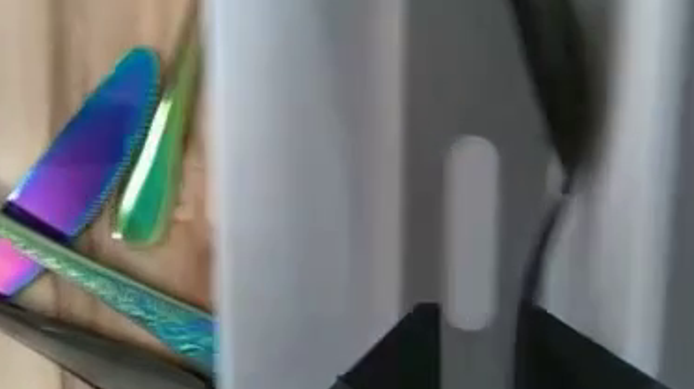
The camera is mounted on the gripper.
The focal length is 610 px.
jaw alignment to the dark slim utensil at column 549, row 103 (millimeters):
right by 16 / up by 35
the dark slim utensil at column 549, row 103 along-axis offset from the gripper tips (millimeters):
34
